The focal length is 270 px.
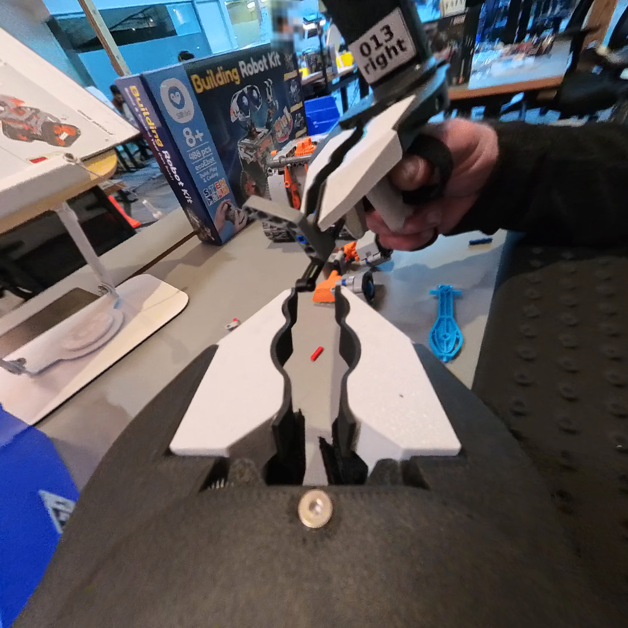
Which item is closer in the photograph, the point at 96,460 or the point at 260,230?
the point at 96,460

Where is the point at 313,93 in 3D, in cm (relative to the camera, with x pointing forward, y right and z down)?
(270.1, -0.4, -214.2)

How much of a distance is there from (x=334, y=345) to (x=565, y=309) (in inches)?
7.39

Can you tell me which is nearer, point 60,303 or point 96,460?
point 96,460

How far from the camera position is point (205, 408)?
2.83 inches

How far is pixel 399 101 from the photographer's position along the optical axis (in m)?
0.17

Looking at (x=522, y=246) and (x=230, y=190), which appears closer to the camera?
(x=522, y=246)

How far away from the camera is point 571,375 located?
17.6cm

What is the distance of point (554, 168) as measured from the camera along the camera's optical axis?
215mm

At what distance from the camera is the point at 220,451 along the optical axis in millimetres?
62

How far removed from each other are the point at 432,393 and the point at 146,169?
6.07 meters

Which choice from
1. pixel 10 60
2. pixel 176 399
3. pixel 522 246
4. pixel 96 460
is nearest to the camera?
pixel 176 399

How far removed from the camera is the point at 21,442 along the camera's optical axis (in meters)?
0.21

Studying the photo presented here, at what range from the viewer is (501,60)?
5.033 ft

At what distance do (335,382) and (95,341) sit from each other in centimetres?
30.9

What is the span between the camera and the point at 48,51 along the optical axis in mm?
5100

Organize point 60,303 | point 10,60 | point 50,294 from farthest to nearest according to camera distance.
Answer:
point 50,294 → point 60,303 → point 10,60

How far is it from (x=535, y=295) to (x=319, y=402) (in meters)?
0.20

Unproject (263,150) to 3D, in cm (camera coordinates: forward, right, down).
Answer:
(49.2, -8.9, -29.0)

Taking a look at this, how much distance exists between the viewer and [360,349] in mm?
91

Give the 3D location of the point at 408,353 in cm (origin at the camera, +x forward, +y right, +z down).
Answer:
(8.9, 3.1, 1.3)

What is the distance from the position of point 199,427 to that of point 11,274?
165.1 cm

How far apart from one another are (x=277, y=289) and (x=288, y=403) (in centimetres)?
28.6
